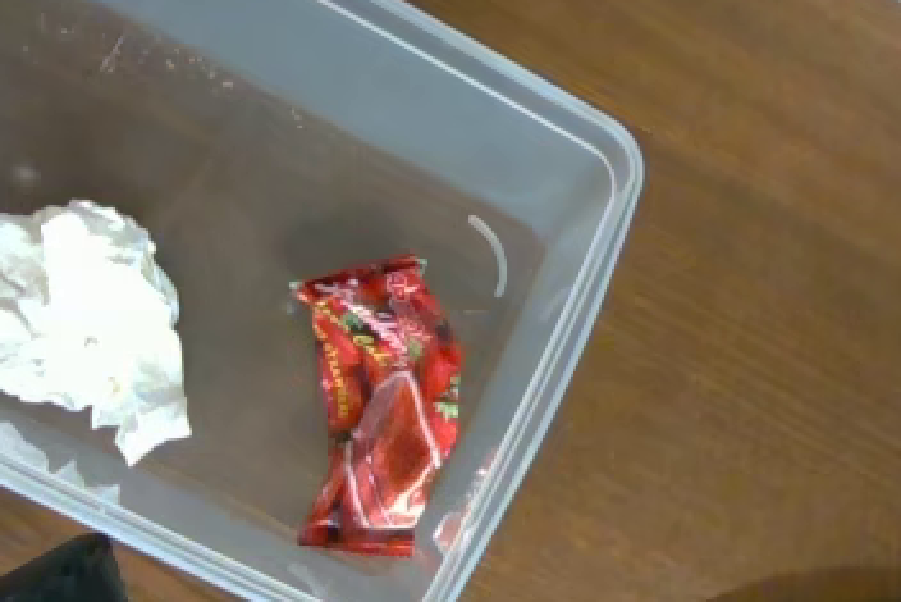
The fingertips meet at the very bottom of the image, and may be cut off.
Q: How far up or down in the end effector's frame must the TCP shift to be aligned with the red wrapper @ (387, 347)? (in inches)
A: 3.6 in down.
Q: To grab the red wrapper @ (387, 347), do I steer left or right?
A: Left.
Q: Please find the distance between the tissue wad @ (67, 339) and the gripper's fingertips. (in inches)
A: About 10.2 in.
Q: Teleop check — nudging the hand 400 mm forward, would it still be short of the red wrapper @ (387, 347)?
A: No.
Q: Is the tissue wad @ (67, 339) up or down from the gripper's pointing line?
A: Down.
